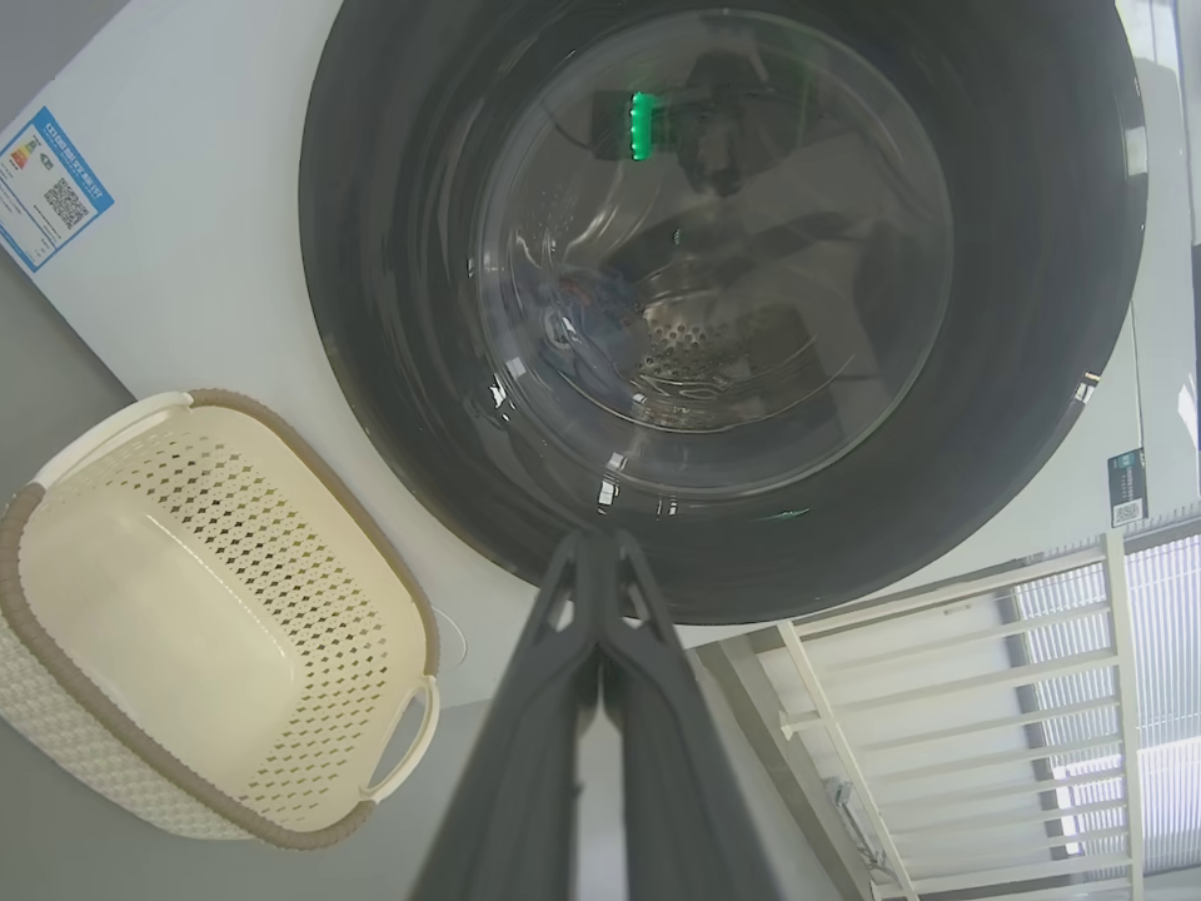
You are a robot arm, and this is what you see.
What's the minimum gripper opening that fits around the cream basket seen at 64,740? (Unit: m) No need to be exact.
0.28 metres
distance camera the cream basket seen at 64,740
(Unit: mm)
304 millimetres
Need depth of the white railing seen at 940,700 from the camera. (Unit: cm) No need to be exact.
157 centimetres
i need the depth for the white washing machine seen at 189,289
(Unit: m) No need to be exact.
0.42 metres
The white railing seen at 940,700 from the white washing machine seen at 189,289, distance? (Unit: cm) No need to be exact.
181 centimetres
